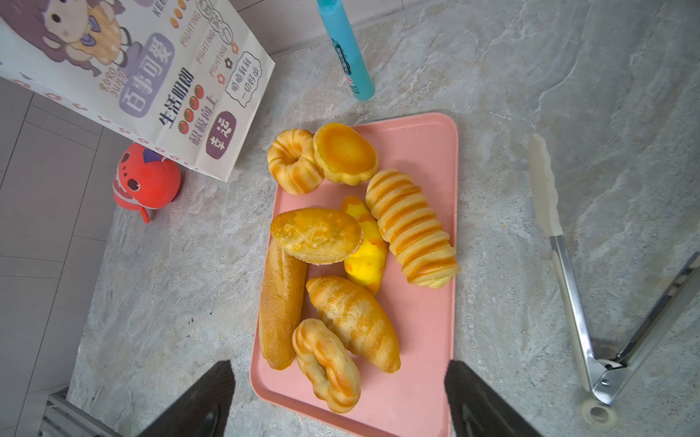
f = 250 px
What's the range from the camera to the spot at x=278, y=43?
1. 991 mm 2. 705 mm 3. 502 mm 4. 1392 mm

3.

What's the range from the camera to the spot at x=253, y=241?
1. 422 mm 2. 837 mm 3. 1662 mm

1.

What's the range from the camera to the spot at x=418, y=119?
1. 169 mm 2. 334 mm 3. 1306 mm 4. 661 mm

2.

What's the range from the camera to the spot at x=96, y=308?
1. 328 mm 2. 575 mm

2.

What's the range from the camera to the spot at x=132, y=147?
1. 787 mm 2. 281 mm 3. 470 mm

3.

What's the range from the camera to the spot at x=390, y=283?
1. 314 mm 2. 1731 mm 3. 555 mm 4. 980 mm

1.

